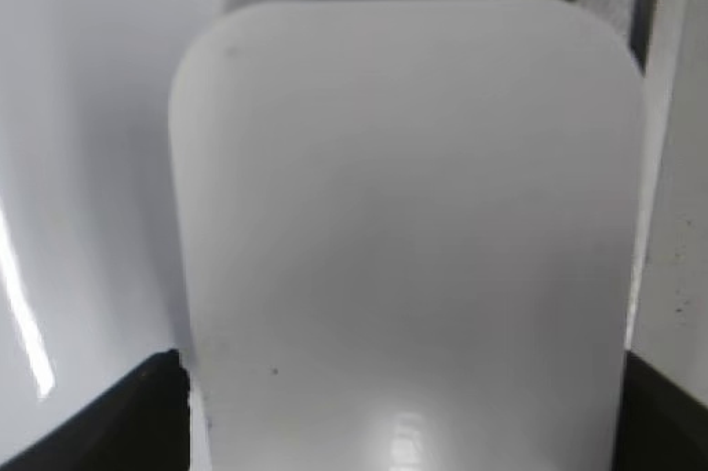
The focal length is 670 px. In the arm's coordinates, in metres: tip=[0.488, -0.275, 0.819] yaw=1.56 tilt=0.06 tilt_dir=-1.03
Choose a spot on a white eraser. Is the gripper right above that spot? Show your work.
White eraser: at (404, 291)
Spot straight below the gripper: (385, 393)
Error right in the image: about 0.003 m
Error up in the image: about 0.029 m
Image right, in the arm's axes = (cos(yaw), sin(yaw)) = (cos(1.56), sin(1.56)) = (0.011, 1.000)
Image up, in the arm's axes = (-sin(yaw), cos(yaw)) = (-1.000, 0.011)
Move = error right * image right + error up * image up = 0.003 * (0.011, 1.000) + 0.029 * (-1.000, 0.011) = (-0.029, 0.003) m
Target = tip + move = (0.488, -0.275) + (-0.029, 0.003) = (0.459, -0.272) m
Distance to move = sqrt((-0.029)^2 + 0.003^2) = 0.029 m
Lined up (within 0.02 m)? 0.029 >= 0.02, so no
